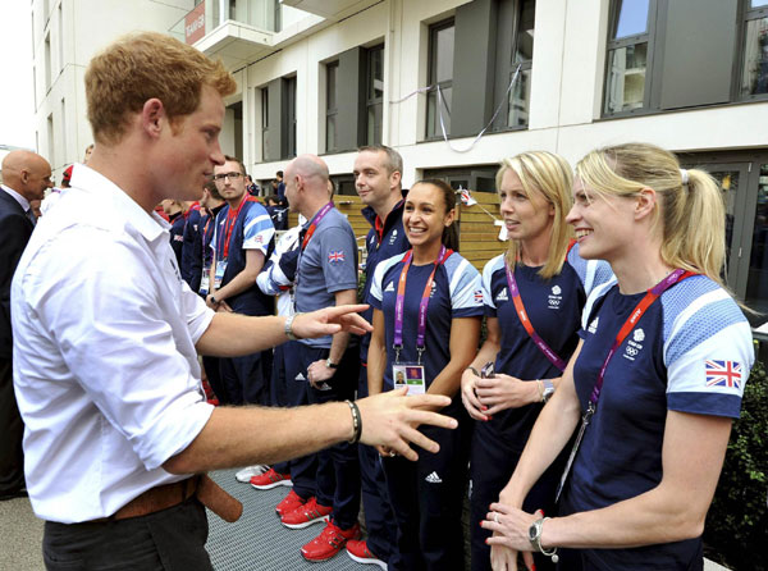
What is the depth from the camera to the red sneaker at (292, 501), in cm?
329.9
